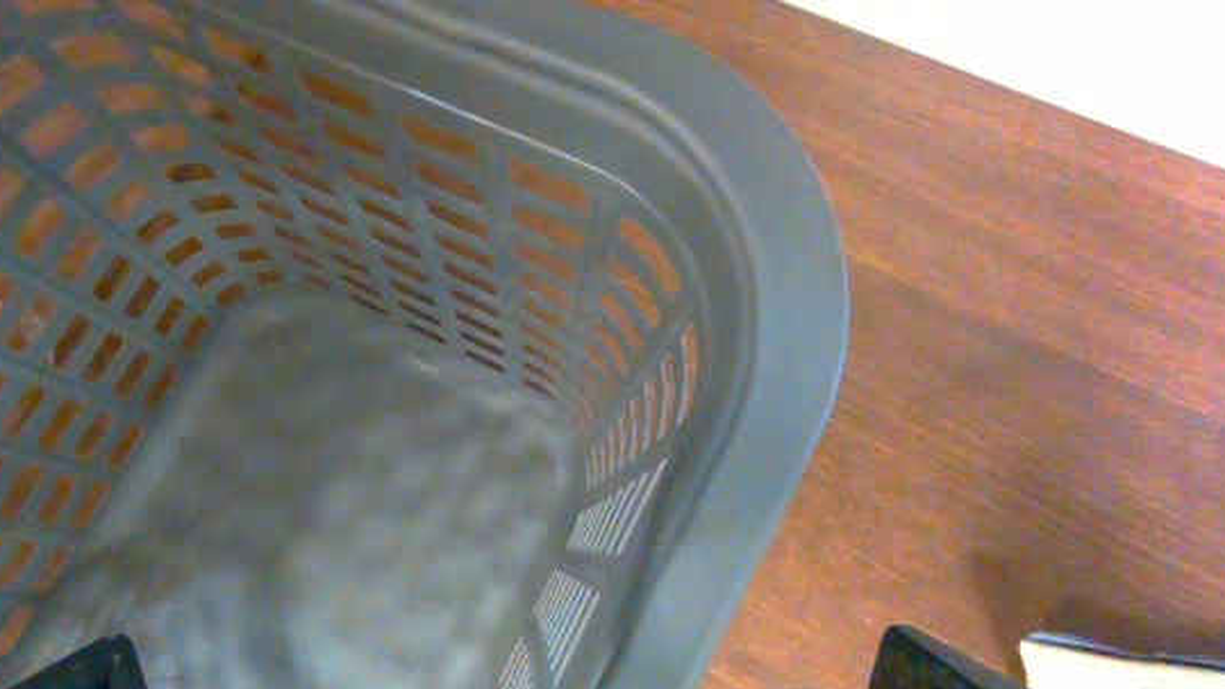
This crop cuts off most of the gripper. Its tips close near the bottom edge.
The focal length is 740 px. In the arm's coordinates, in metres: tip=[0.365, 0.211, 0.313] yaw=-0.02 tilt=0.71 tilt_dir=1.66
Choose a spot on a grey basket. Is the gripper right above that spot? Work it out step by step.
Grey basket: at (762, 271)
Spot straight below the gripper: (562, 616)
Gap right in the image ≈ 0.046 m
Gap up in the image ≈ 0.072 m
Image right, in the arm's axes = (cos(yaw), sin(yaw)) = (cos(-0.02), sin(-0.02)) = (1.000, -0.020)
Image up, in the arm's axes = (-sin(yaw), cos(yaw)) = (0.020, 1.000)
Move = gap right · image right + gap up · image up = 0.046 · (1.000, -0.020) + 0.072 · (0.020, 1.000) = (0.047, 0.071) m
Goal = tip + move = (0.365, 0.211) + (0.047, 0.071) = (0.412, 0.282) m
Length of the move = √(0.047² + 0.071²) = 0.085 m
Lined up (within 0.02 m)? 0.085 ≥ 0.02, so no
